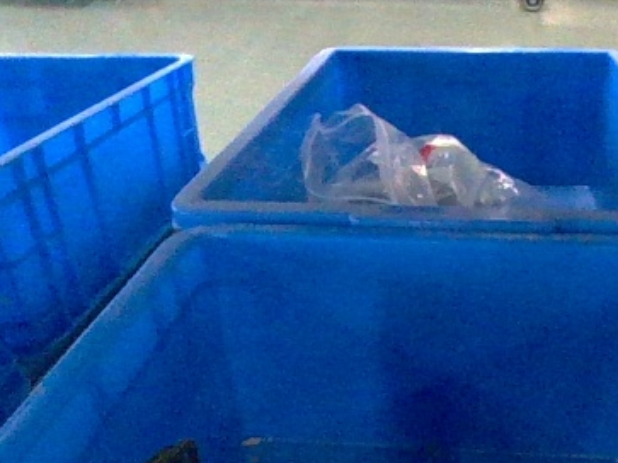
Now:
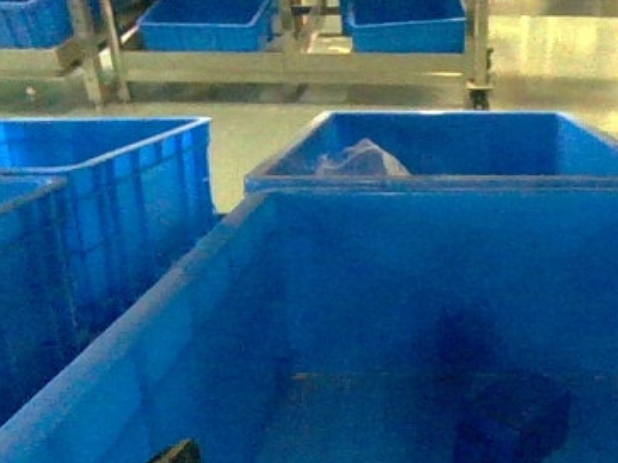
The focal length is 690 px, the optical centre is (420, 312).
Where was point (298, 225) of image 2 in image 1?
[236, 275]
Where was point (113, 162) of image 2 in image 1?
[41, 149]
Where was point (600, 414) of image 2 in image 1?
out of view
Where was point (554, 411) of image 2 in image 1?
out of view
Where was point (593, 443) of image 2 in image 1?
out of view
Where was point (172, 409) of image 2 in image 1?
out of view
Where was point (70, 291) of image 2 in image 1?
out of view
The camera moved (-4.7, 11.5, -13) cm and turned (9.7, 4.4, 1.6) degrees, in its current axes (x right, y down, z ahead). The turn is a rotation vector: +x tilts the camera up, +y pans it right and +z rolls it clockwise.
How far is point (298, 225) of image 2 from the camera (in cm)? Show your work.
Match in image 1: (236, 275)
Lens distortion: small
Corrected for the turn = (236, 275) rotated by (-9.7, -4.4, -1.6) degrees = (177, 399)
Parallax in y = 399 - 225 = 174 px
Pixels from centre = 399 - 312 = 87 px
Depth = (focal length × move down - pixels from centre × move ahead) / parallax = (690 × 11.5 - 87 × (-13)) / 174 = (7935 - (-1131)) / 174 = 9066 / 174 = 52.1 cm
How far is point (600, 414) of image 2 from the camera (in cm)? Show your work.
Match in image 1: out of view, so can't triangulate
Depth ≈ 50.5 cm
